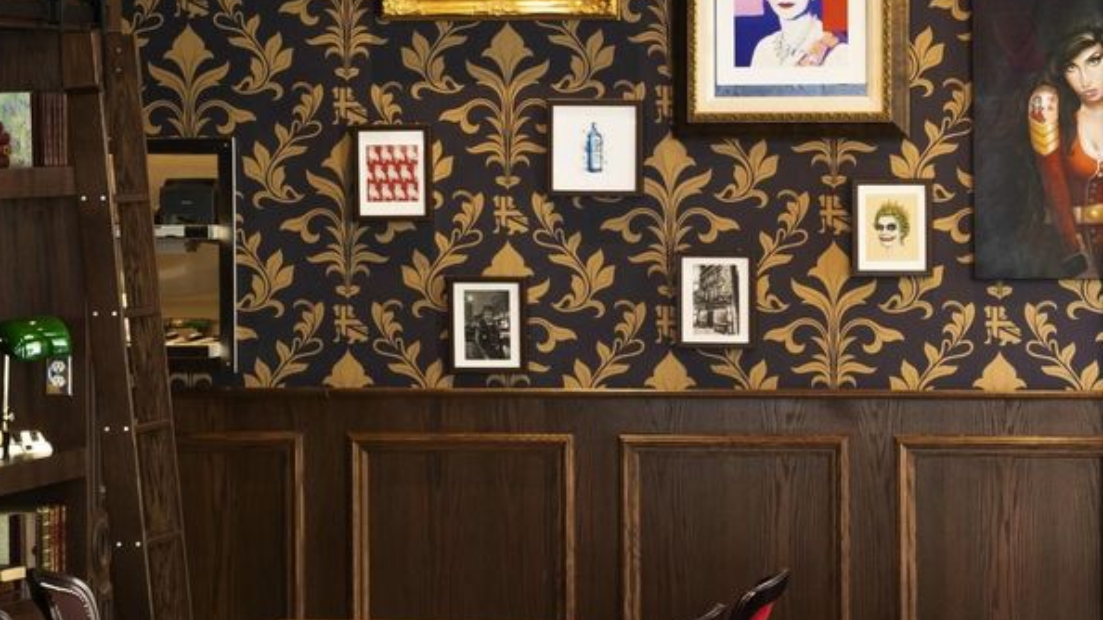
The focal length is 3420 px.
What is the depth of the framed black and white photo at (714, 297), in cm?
1093.8
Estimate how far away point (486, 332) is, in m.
11.11
